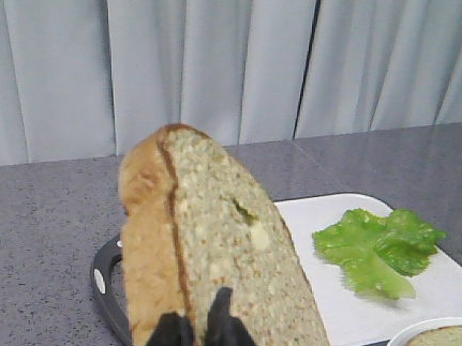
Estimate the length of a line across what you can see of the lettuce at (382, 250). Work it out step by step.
True size: about 10.5 cm
Edge pixels: (331, 225), (422, 270)
Size in the image = sqrt((422 - 331)^2 + (270 - 225)^2) = 102 px
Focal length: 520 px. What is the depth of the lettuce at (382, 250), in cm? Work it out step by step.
Depth = focal length * true size / size in the image = 520 * 10.5 / 102 = 53.5 cm
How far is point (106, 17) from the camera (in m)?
0.648
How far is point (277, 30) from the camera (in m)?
0.724
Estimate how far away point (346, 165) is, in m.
0.754
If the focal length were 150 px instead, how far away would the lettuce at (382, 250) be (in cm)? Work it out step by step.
Depth = focal length * true size / size in the image = 150 * 10.5 / 102 = 15.4 cm
